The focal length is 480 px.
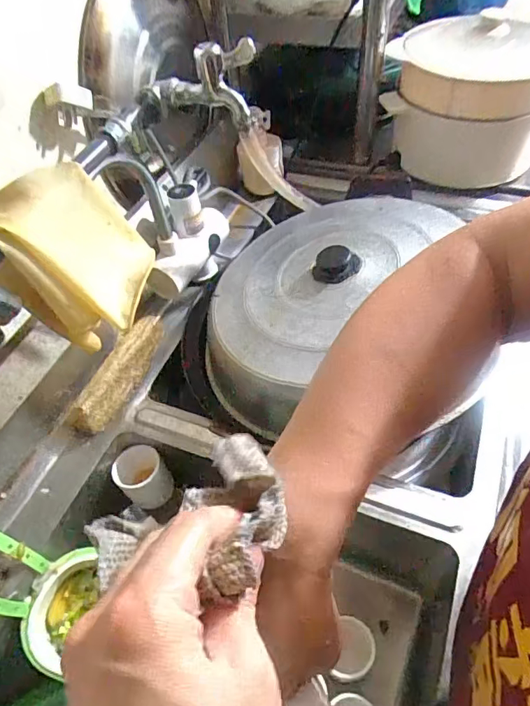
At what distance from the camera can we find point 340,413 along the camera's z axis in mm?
248

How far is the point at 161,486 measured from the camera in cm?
60.7

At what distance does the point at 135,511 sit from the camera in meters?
0.596

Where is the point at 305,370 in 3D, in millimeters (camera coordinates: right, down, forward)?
(43, 18, 502)

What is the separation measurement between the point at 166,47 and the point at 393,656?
868 millimetres

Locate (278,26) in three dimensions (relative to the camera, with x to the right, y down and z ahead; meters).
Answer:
(0.022, -0.531, 0.804)

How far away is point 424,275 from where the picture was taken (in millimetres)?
278

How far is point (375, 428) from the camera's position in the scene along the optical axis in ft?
0.796

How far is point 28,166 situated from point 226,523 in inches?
21.22

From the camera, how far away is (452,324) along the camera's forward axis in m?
0.261

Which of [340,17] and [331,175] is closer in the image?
[340,17]

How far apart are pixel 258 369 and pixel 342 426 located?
0.291 m

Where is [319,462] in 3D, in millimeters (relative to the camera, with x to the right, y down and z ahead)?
(27, 54, 236)

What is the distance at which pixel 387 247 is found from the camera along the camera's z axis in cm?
56.9

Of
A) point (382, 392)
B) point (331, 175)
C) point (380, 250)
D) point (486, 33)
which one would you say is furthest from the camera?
point (331, 175)

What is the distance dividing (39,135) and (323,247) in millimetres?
364

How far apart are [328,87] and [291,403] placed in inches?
27.27

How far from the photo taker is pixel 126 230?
1.661 feet

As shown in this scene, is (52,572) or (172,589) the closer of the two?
(172,589)

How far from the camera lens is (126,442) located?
23.55 inches

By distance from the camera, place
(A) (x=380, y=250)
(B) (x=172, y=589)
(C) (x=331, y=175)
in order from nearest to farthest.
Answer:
(B) (x=172, y=589) < (A) (x=380, y=250) < (C) (x=331, y=175)

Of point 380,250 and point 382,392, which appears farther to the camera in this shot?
point 380,250

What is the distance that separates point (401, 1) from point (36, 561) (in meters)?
0.894
